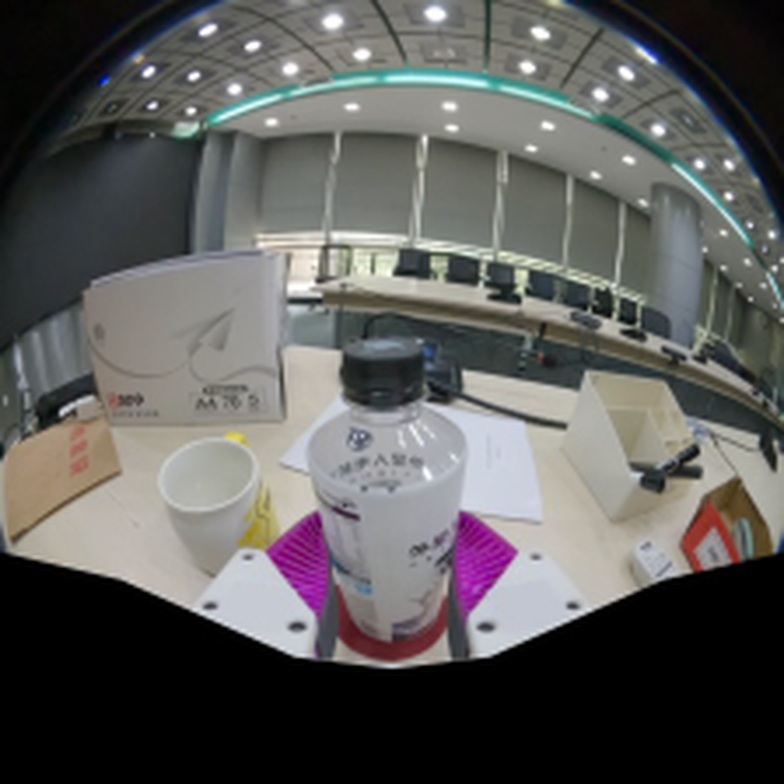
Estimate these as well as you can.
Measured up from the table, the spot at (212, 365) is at 91 millimetres.
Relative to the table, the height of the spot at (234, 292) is 181 millimetres.
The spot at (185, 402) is 41 millimetres above the table.
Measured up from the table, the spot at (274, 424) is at 0 millimetres.
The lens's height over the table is 229 millimetres.
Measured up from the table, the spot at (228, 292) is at 182 millimetres.
